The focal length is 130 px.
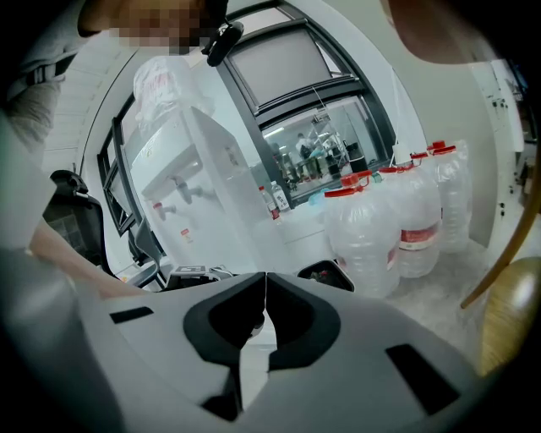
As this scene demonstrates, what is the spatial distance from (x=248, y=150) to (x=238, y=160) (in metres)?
0.509

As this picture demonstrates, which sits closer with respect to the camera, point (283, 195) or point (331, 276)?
point (331, 276)

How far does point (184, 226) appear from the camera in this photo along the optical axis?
0.319 m

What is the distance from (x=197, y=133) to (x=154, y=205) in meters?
0.210

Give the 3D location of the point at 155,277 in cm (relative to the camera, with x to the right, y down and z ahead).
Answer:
(-79.6, 45.7, 66.9)

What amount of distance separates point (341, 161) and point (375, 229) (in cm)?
87.6

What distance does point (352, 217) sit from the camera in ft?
1.167

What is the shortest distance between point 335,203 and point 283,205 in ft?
1.183

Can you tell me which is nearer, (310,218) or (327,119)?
(310,218)

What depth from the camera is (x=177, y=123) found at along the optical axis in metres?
0.216

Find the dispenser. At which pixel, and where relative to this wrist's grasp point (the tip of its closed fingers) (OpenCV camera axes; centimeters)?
(189, 169), offset (-18.4, -15.9, 16.5)

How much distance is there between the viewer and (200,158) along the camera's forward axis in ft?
0.776

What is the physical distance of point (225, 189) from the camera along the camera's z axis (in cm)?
24.8

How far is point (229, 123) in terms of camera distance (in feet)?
2.614

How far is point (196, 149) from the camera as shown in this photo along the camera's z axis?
0.759ft

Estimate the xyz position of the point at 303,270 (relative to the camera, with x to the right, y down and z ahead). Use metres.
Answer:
(0.157, 0.252, 0.526)

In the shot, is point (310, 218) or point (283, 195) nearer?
point (310, 218)

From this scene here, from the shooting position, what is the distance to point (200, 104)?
318 mm
